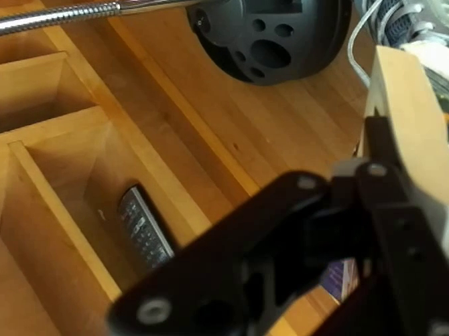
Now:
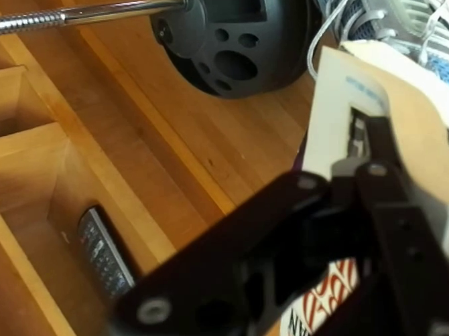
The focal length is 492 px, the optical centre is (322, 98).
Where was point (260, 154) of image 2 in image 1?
[285, 139]
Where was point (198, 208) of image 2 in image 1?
[223, 190]
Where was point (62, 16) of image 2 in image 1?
[117, 7]
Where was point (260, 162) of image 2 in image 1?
[285, 146]
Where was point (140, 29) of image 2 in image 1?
[169, 18]
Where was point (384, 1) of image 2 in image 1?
out of view
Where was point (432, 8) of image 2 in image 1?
out of view
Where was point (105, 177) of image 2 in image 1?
[146, 158]
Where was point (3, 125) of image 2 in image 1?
[43, 108]
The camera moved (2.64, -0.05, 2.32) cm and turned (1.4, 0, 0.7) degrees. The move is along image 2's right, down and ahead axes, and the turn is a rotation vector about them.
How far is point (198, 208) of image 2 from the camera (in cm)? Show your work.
In image 1: (223, 190)
Lens distortion: small
With the camera's turn undone = (223, 190) rotated by (-1.4, 0, -0.7) degrees = (224, 204)
Disparity in x = 224 - 198 = 26 px
Pixels from centre = 224 - 322 = -98 px
Depth = (focal length * move right - pixels from centre * move ahead) / disparity = (492 * 2.64 - (-98) * 2.32) / 26 = (1298.88 - (-227.36)) / 26 = 1526.24 / 26 = 58.7 cm
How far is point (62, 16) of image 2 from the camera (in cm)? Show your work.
In image 1: (117, 7)
Lens distortion: small
With the camera's turn undone = (117, 7) rotated by (-1.4, 0, -0.7) degrees = (117, 22)
Disparity in x = 117 - 62 = 55 px
Pixels from centre = 117 - 322 = -205 px
Depth = (focal length * move right - pixels from centre * move ahead) / disparity = (492 * 2.64 - (-205) * 2.32) / 55 = (1298.88 - (-475.6)) / 55 = 1774.48 / 55 = 32.3 cm
